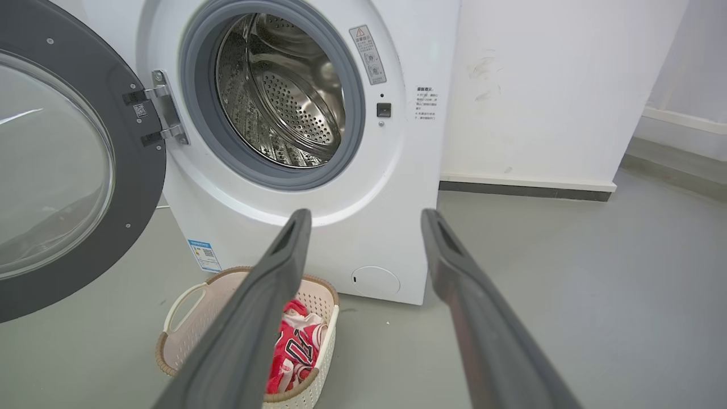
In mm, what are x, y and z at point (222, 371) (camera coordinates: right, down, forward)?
(-29, 36, 58)

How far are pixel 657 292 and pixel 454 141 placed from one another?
2.311ft

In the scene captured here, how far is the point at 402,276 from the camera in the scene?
0.622 m

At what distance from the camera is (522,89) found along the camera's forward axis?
891 mm

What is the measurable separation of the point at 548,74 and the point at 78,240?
1204mm

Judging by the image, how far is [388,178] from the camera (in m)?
0.493

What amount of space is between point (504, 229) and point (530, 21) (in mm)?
626

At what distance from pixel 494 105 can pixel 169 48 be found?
90.1cm

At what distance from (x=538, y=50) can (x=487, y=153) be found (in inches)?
13.60

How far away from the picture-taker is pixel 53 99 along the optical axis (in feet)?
1.217

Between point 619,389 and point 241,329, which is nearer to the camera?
point 241,329

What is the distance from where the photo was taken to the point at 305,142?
0.893 m

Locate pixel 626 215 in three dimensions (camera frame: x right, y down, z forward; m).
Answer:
(0.930, 0.046, 0.953)

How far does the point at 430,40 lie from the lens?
367 millimetres

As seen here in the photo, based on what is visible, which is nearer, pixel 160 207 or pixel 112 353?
pixel 112 353

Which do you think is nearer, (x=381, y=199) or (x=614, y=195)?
(x=381, y=199)

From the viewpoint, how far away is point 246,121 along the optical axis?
2.342ft

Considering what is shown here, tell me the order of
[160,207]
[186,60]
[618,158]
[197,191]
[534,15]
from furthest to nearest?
[160,207]
[618,158]
[534,15]
[197,191]
[186,60]

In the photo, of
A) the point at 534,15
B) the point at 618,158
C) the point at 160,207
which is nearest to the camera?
the point at 534,15

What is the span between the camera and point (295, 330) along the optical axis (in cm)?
56.6

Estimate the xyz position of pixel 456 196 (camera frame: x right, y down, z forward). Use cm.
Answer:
(38.0, -2.0, 111.1)

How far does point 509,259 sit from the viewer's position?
815 millimetres

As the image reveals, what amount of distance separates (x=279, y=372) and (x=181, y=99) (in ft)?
1.700
